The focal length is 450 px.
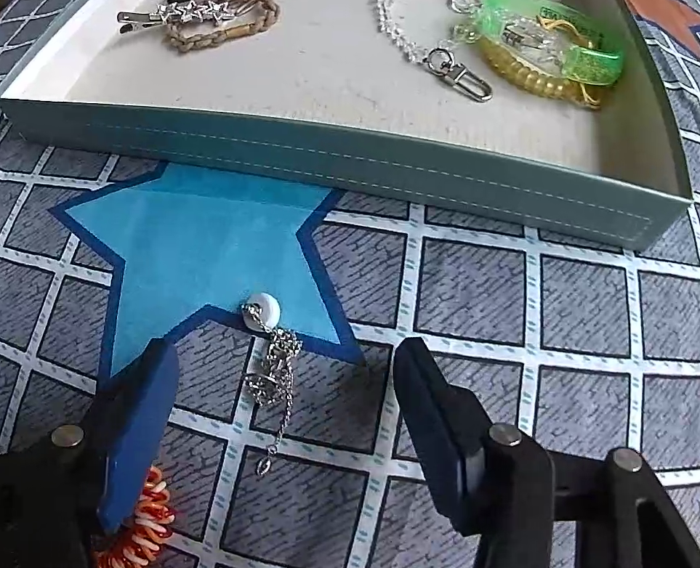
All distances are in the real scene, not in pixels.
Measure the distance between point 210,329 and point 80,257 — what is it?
0.210 ft

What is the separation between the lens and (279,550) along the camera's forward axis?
0.370 ft

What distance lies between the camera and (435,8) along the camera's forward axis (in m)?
0.20

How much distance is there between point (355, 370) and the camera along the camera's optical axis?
135mm

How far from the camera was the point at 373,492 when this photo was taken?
0.12 m

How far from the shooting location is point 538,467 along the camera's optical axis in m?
0.07

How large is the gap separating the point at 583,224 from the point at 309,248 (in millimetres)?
97

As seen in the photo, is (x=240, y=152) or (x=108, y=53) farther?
(x=108, y=53)

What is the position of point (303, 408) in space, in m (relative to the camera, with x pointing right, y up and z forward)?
(-0.013, -0.038, 0.130)

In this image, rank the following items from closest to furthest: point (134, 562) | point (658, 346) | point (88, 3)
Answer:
point (134, 562) < point (658, 346) < point (88, 3)

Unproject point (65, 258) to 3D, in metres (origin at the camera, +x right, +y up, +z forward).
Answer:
(-0.111, 0.008, 0.149)

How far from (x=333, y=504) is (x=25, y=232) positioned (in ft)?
0.54

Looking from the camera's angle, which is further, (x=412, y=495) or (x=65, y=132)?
(x=65, y=132)

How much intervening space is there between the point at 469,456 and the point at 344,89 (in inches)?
6.01

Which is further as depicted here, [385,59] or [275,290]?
[385,59]

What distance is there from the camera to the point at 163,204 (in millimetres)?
159

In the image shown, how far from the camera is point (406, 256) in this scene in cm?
14.9

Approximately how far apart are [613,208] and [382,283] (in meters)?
0.08

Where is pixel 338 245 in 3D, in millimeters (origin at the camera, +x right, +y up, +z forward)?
(-4, 13, 151)

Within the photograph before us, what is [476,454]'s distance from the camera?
0.08m

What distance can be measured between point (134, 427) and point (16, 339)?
10.0 cm

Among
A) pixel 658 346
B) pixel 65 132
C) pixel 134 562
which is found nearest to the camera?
pixel 134 562

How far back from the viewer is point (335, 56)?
185 millimetres
